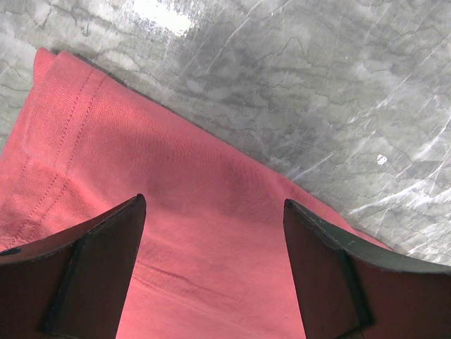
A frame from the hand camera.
**Question:** Give the distance from the end effector fingertips to the cloth at (89, 145).
A) 1.6 cm B) 7.1 cm C) 3.3 cm
**Answer:** B

